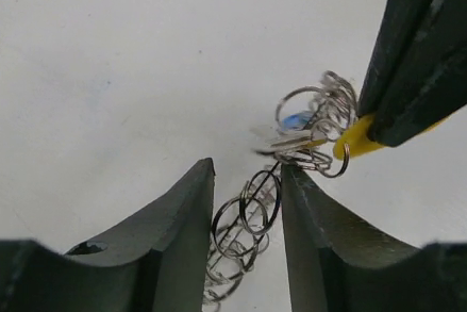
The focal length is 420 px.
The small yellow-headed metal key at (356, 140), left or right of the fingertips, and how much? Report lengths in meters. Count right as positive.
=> +0.034
